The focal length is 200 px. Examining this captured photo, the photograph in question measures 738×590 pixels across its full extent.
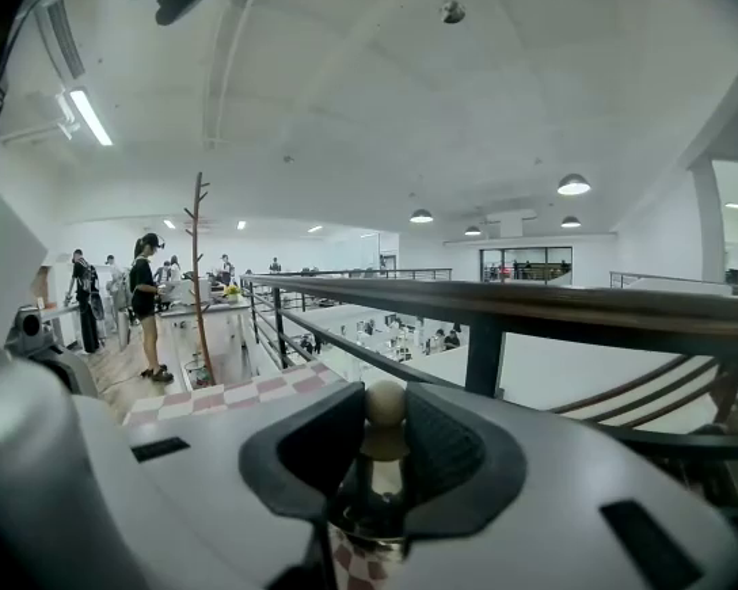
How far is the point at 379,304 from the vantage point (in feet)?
1.73

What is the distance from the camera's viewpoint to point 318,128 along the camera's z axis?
2.84 m

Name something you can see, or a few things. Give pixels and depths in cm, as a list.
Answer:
- round beige lid knob (387,403): 10.1 cm

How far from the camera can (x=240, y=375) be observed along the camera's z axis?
198.9 centimetres

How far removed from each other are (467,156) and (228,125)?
172.39 inches

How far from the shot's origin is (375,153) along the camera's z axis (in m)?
3.51

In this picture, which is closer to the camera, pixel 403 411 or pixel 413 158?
pixel 403 411

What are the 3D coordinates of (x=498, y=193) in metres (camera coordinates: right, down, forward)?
(3.260, -2.588, 4.260)

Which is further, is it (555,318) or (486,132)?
(486,132)

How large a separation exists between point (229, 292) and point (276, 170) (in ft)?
9.65

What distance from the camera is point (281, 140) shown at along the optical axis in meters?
2.99

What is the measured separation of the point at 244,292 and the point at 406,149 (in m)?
3.69

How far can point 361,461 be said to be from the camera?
9.6 centimetres

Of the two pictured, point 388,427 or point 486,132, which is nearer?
point 388,427

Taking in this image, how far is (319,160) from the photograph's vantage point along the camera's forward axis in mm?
3590

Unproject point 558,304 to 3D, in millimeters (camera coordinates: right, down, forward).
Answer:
(262, 16, 219)

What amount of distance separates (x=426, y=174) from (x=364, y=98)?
2257 mm

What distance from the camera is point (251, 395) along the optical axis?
1.603 ft
